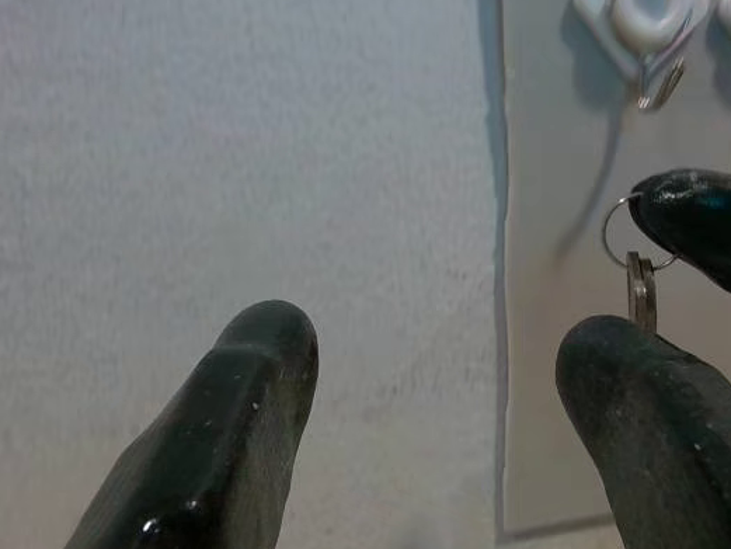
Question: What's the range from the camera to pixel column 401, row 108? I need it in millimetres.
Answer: ~203 millimetres.

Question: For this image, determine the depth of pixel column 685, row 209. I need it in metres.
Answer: ~0.139 metres.

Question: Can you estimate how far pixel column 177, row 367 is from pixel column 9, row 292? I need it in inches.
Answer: ~2.2 inches.

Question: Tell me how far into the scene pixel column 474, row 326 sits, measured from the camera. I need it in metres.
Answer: ~0.220 metres.

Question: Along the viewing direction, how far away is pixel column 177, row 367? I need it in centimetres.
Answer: ~20.1 centimetres.

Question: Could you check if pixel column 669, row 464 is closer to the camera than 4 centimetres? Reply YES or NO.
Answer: NO.

